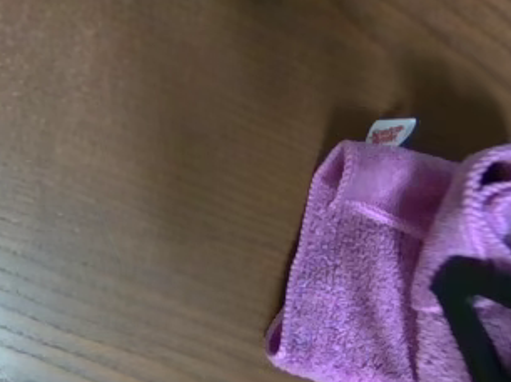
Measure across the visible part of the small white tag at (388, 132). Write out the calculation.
Real size ≈ 2.0 cm
Edge pixels: (369, 132), (411, 132)
Size in pixels = 411 - 369 = 42 px
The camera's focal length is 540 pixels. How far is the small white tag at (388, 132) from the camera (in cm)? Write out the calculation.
Distance = focal length · real size / size in pixels = 540 · 2.0 / 42 = 25.7 cm
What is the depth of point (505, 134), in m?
0.266
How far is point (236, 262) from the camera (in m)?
0.240
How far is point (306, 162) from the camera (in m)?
0.243
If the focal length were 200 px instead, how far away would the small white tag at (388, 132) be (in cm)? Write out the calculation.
Distance = focal length · real size / size in pixels = 200 · 2.0 / 42 = 9.5 cm
